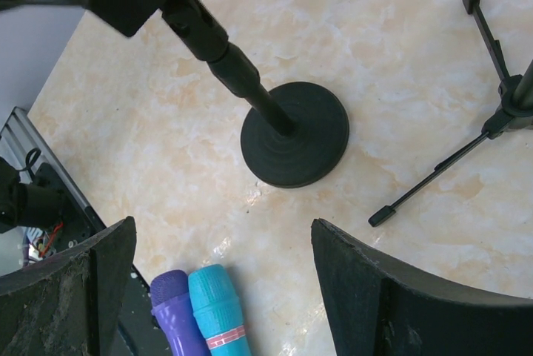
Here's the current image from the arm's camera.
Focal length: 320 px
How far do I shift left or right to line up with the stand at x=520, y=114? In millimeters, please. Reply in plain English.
To be in line with the stand at x=520, y=114, the fingertips should slide 189 mm right.
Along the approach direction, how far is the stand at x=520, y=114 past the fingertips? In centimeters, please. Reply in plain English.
Ignoring sideways offset, the stand at x=520, y=114 is ahead of the fingertips along the gripper's axis by 8 cm.
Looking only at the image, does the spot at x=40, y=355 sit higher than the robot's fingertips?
No.
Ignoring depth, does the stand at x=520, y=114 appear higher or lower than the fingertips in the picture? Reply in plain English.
The stand at x=520, y=114 is higher in the picture.
